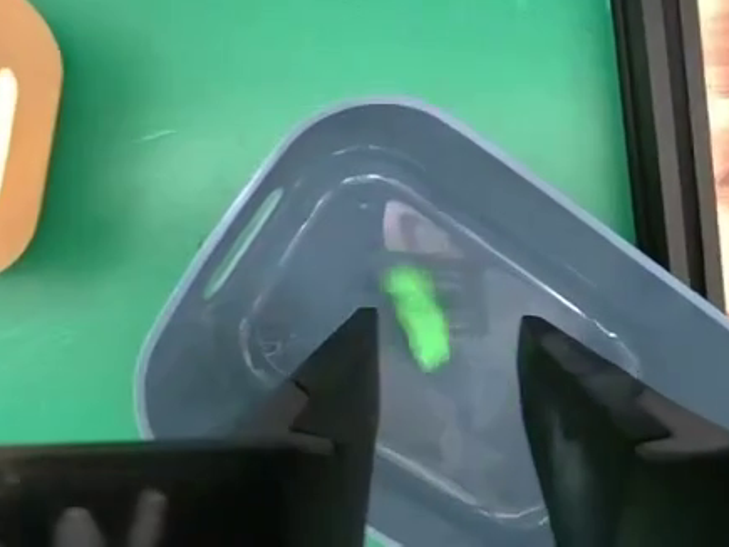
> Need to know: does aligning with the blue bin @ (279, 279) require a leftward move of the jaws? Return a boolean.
true
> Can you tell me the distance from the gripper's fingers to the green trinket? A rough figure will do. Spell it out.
eight centimetres
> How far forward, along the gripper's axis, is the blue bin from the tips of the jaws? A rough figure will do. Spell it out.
six centimetres
